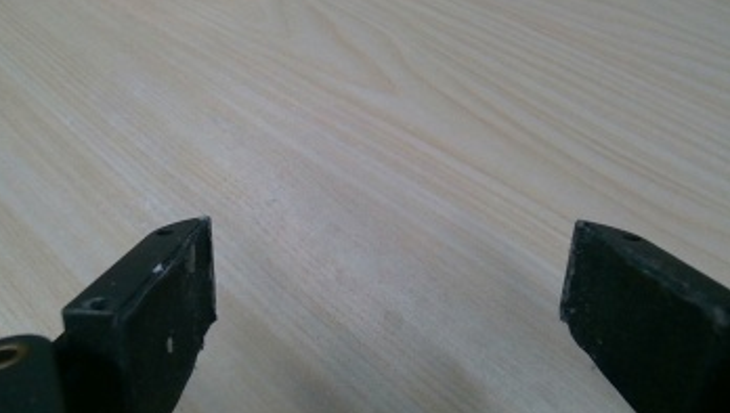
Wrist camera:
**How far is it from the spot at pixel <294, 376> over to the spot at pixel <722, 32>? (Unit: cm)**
24.5

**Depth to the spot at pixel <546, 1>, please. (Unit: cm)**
22.4

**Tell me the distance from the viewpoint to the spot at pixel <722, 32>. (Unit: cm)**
22.0

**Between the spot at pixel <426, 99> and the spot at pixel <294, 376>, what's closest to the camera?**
spot at pixel <294, 376>

